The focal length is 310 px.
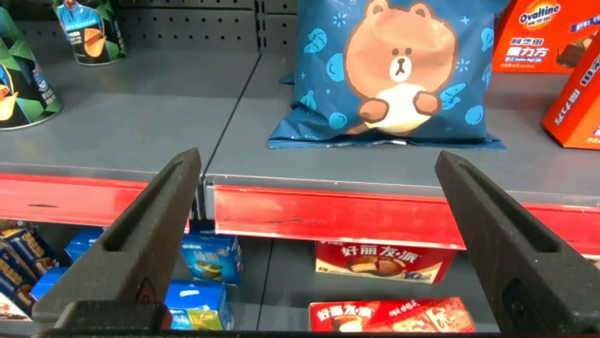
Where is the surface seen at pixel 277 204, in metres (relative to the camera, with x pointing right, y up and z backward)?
(-0.017, -0.029, -0.247)

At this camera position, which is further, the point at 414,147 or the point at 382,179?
the point at 414,147

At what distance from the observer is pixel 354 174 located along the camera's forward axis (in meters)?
0.255

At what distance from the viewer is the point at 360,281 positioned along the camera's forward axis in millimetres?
648

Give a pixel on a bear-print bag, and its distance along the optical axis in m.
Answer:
[389,76], 0.247 m

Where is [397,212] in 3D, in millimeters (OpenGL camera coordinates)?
(78, -35, -243)

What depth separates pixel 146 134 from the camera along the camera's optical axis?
299 millimetres

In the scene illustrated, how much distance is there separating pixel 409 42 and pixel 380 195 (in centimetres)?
12.3

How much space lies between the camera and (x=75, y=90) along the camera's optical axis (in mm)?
372

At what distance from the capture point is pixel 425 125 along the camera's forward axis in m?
0.273

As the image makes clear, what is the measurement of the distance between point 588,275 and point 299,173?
199 millimetres

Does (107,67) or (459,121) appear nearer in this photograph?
(459,121)

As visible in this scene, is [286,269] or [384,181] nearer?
[384,181]

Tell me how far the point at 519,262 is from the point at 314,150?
214mm

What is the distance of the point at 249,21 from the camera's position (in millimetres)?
451

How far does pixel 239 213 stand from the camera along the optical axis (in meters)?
0.251

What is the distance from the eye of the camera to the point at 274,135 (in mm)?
288

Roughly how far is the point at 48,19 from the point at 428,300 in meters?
0.745
